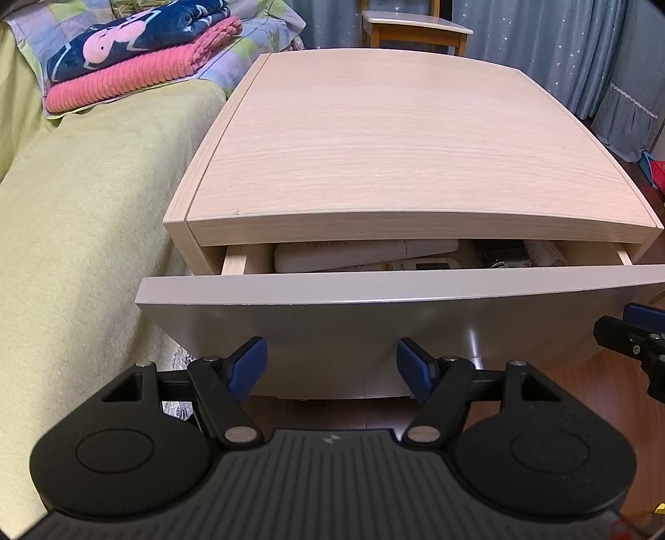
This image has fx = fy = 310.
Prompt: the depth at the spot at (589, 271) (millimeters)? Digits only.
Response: 122

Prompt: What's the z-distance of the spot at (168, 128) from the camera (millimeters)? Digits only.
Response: 399

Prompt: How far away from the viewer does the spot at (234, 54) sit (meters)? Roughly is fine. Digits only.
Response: 0.65

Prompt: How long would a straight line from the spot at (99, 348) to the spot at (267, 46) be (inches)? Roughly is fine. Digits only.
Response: 41

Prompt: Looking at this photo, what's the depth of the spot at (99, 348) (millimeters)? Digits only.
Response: 242

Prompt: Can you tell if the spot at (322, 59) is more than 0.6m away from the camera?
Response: No

